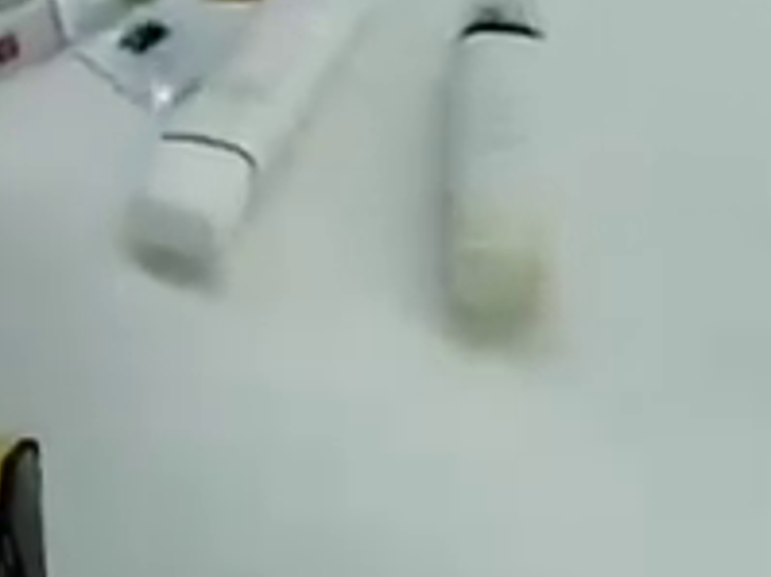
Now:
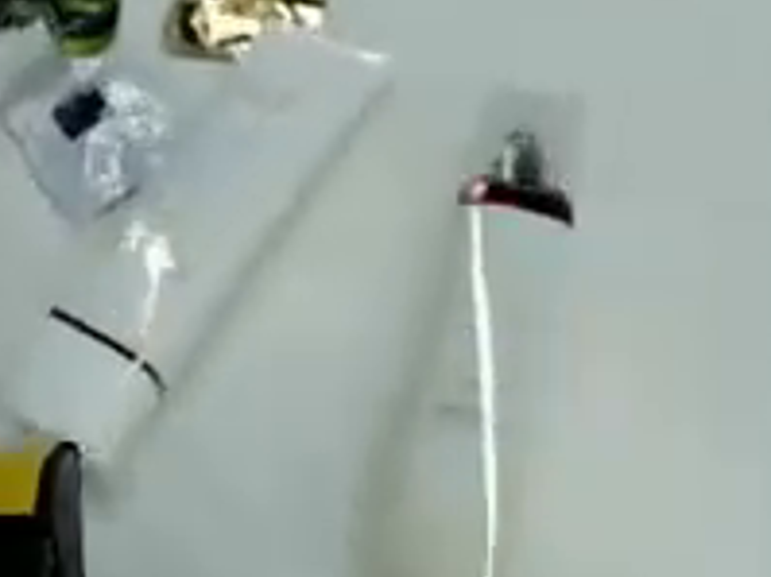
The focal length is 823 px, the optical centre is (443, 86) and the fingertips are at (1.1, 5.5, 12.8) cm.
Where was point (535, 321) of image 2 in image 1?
[535, 97]
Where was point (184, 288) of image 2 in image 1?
[269, 112]
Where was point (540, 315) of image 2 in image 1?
[538, 93]
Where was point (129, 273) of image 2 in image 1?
[224, 109]
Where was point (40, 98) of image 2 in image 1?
[107, 32]
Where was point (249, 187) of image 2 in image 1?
[303, 57]
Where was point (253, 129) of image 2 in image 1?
[298, 21]
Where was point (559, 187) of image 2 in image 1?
[531, 23]
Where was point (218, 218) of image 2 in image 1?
[284, 73]
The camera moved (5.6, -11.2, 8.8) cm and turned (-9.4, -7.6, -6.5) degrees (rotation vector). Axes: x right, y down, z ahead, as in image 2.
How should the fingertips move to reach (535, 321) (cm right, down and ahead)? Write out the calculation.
In image 1: (535, 97)
Lens distortion: small
With the camera's turn undone = (535, 97) rotated by (9.4, 7.6, 6.5) degrees = (655, -23)
Disparity in y = -23 - 321 = -344 px
Pixels from centre = -23 - 86 = -109 px
Depth = (focal length · move down - pixels from centre · move ahead) / disparity = (823 · (-11.2) - (-109) · 8.8) / (-344) = (-9217.6 - (-959.2)) / (-344) = -8258.4 / (-344) = 24.0 cm
Right of the camera ≈ 2.8 cm
Down from the camera ≈ 7.1 cm
Offset = (right, down, depth) - fingertips = (2.8, 7.1, 24.0) - (1.1, 5.5, 12.8) = (1.7, 1.6, 11.2) cm
Would the fingertips close on that exact spot? no
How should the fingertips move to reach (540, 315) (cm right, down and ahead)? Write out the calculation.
In image 1: (538, 93)
Lens distortion: small
With the camera's turn undone = (538, 93) rotated by (9.4, 7.6, 6.5) degrees = (659, -27)
Disparity in y = -27 - 315 = -342 px
Pixels from centre = -27 - 86 = -113 px
Depth = (focal length · move down - pixels from centre · move ahead) / disparity = (823 · (-11.2) - (-113) · 8.8) / (-342) = (-9217.6 - (-994.4)) / (-342) = -8223.2 / (-342) = 24.0 cm
Right of the camera ≈ 2.9 cm
Down from the camera ≈ 7.0 cm
Offset = (right, down, depth) - fingertips = (2.9, 7.0, 24.0) - (1.1, 5.5, 12.8) = (1.8, 1.5, 11.2) cm
Would the fingertips close on that exact spot? no
